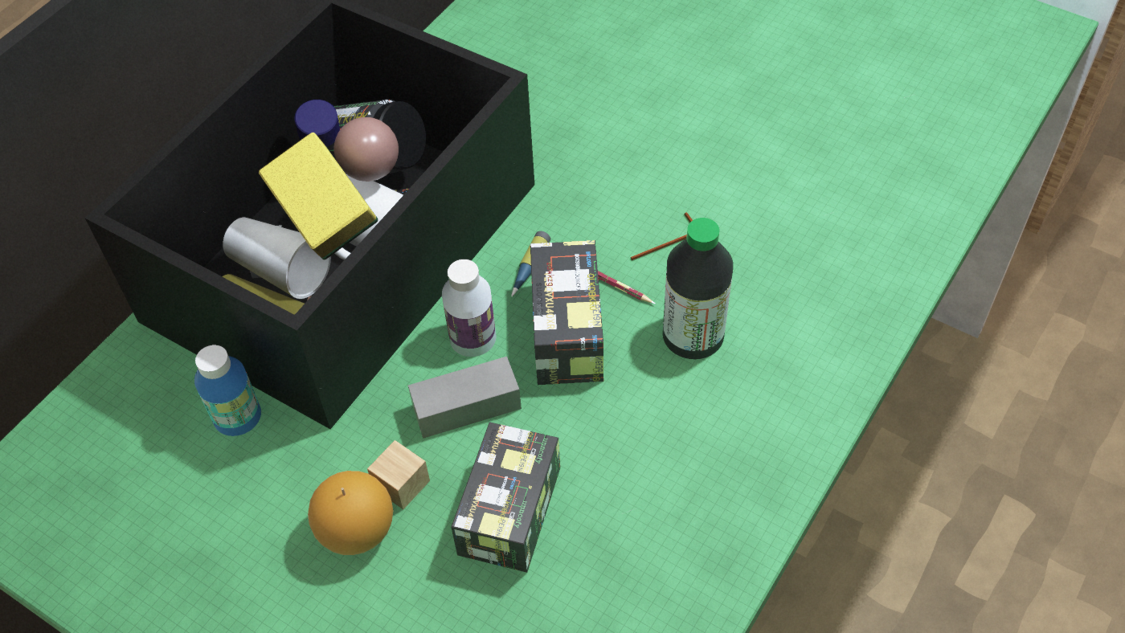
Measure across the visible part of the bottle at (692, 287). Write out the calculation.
Actual span ≈ 6.3 cm
Edge pixels: (665, 285), (730, 290)
Span in the image = √((730 − 665)² + (290 − 285)²) = 65 px
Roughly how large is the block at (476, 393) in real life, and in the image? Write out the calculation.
Actual span ≈ 10.3 cm
Edge pixels: (414, 412), (516, 381)
Span in the image = √((516 − 414)² + (412 − 381)²) = 107 px
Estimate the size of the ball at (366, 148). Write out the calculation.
Actual span ≈ 6.5 cm
Edge pixels: (366, 117), (366, 181)
Span in the image = 181 − 117 = 64 px
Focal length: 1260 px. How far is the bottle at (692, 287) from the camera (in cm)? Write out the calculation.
Distance from the camera = focal length × actual span / span in the image = 1260 × 6.3 / 65 = 122.1 cm
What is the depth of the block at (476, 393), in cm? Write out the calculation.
Distance from the camera = focal length × actual span / span in the image = 1260 × 10.3 / 107 = 121.3 cm
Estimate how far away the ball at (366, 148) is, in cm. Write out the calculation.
Distance from the camera = focal length × actual span / span in the image = 1260 × 6.5 / 64 = 128.0 cm
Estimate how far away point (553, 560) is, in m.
1.163
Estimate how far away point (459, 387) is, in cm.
123.4
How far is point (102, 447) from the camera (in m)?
1.248
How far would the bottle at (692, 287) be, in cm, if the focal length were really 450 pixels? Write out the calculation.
Distance from the camera = focal length × actual span / span in the image = 450 × 6.3 / 65 = 43.6 cm
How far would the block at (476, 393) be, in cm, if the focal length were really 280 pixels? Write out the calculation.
Distance from the camera = focal length × actual span / span in the image = 280 × 10.3 / 107 = 27.0 cm
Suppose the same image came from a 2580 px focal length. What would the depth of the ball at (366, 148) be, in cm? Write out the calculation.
Distance from the camera = focal length × actual span / span in the image = 2580 × 6.5 / 64 = 262.0 cm
